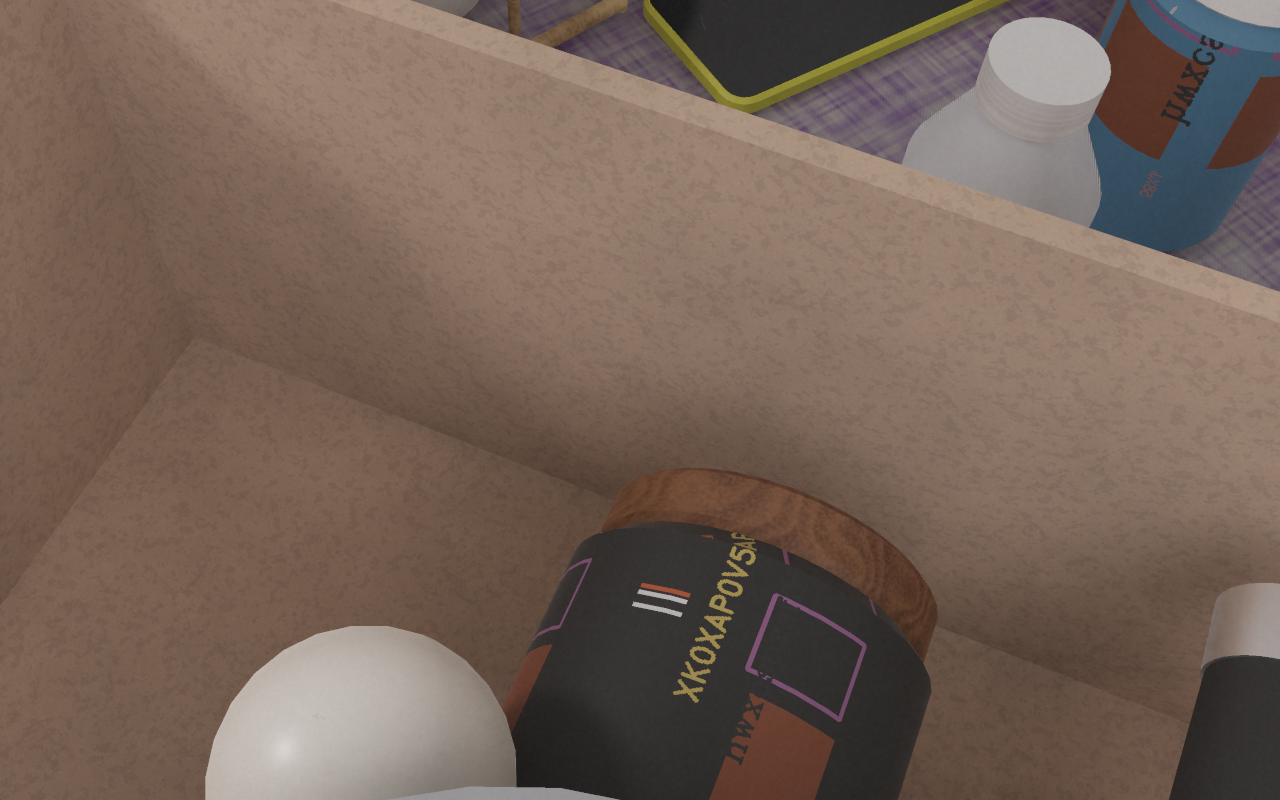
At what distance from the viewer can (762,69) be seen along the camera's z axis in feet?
1.681

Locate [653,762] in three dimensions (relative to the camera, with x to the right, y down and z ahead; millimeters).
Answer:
(3, 70, 268)

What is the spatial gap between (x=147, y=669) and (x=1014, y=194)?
265 millimetres

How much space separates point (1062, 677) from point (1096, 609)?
42 millimetres

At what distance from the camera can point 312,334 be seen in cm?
41.0

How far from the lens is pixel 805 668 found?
0.922ft

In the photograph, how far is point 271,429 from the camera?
1.399 ft

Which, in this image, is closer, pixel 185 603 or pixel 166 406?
pixel 185 603

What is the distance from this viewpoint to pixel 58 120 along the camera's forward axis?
339 mm

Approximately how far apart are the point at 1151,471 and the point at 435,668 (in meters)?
0.164

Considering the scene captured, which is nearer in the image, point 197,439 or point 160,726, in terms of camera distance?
point 160,726

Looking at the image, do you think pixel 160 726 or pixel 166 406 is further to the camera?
pixel 166 406

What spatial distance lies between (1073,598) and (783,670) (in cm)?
11.8

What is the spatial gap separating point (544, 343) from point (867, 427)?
0.087m

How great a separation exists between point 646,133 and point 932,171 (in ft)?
0.360

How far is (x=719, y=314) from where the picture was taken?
1.063 feet

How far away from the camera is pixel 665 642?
282 millimetres

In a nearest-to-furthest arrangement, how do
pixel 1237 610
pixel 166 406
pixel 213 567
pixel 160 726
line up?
pixel 1237 610
pixel 160 726
pixel 213 567
pixel 166 406

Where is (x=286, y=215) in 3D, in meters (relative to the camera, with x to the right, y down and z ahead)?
(-0.092, -0.048, 0.363)

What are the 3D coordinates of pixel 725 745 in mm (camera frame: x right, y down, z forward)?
(17, 67, 270)

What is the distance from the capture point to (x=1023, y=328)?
287 millimetres

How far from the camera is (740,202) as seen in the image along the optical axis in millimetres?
290

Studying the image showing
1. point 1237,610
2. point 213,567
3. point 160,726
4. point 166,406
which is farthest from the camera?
point 166,406
